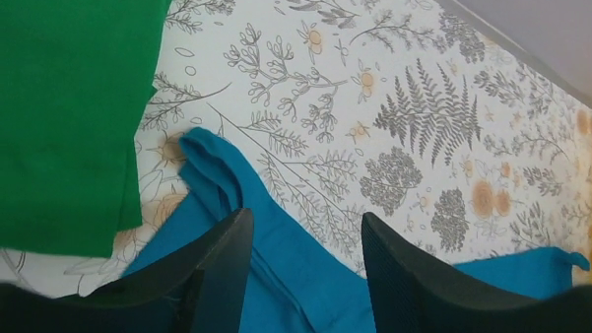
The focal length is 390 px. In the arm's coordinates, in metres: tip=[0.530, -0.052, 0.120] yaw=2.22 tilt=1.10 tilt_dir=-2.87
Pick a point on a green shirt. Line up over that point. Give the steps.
Green shirt: pixel (69, 80)
Spot straight below the gripper: (204, 214)
Error right in the image ≈ -0.076 m
Error up in the image ≈ 0.062 m
Image right, in the arm's axes = (cos(yaw), sin(yaw)) = (cos(2.22), sin(2.22)) = (-0.605, 0.797)
Image up, in the arm's axes = (-sin(yaw), cos(yaw)) = (-0.797, -0.605)
Move = error right × image right + error up × image up = -0.076 × (-0.605, 0.797) + 0.062 × (-0.797, -0.605) = (-0.003, -0.098) m
Target = tip + move = (0.530, -0.052) + (-0.003, -0.098) = (0.527, -0.150) m
Distance to move = √((-0.003)² + (-0.098)²) = 0.098 m
Lined up before moving (within 0.02 m)? 0.098 ≥ 0.02, so no
